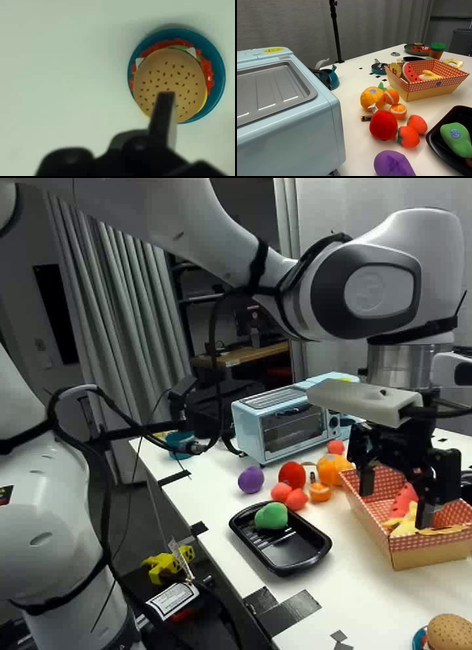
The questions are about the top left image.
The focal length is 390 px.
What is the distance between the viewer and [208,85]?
382 millimetres

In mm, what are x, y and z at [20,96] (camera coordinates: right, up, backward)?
(-101, -8, -456)

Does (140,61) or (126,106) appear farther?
(126,106)

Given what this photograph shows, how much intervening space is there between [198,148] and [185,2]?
0.526 ft

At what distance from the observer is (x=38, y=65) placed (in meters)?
0.442

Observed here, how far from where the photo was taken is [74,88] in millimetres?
440

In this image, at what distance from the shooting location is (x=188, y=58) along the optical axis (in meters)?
0.348

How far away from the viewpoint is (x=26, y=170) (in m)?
0.480

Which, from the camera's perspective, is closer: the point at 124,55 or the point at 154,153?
the point at 154,153

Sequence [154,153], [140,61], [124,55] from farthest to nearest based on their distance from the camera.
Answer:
1. [124,55]
2. [140,61]
3. [154,153]

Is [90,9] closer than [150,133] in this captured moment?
No

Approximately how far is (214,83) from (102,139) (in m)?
0.140

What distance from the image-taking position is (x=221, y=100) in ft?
1.335

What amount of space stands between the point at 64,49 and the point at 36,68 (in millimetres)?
37

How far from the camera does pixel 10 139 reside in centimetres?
47.3

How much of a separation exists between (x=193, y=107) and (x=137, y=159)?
0.248 meters

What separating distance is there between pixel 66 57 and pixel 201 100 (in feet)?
0.515

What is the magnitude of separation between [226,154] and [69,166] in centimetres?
34.1

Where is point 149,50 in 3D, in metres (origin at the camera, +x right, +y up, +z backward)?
(0.031, 0.036, -0.382)

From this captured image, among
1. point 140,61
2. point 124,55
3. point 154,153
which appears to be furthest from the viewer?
point 124,55

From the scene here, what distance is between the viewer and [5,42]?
443 millimetres

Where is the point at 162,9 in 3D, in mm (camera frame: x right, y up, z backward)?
(45, 80, -396)

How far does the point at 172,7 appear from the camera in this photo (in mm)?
393
